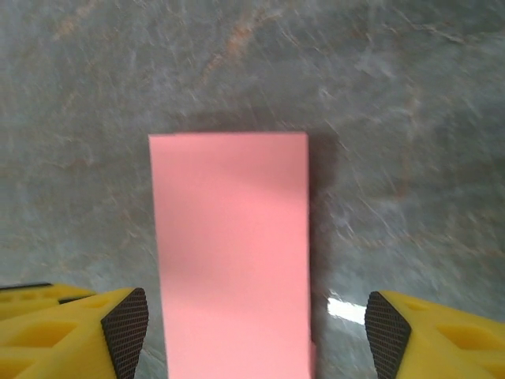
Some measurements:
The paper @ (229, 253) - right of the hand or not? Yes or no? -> no
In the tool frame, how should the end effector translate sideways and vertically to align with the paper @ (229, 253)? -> 1.3 centimetres left and 2.2 centimetres down
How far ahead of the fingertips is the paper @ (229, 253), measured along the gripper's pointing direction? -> 5.2 centimetres
